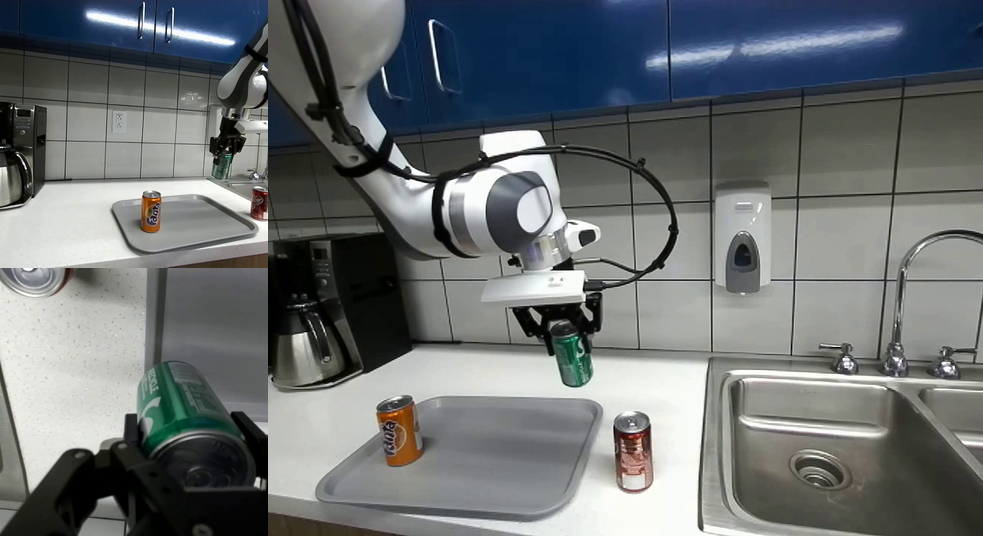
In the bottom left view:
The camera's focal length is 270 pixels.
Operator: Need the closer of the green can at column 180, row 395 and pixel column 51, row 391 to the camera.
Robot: green can at column 180, row 395
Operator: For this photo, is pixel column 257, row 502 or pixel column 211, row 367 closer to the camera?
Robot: pixel column 257, row 502
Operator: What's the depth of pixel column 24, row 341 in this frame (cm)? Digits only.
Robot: 34.0
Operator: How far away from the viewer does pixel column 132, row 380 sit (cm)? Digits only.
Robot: 36.6
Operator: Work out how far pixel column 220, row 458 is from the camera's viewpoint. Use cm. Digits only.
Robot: 13.1
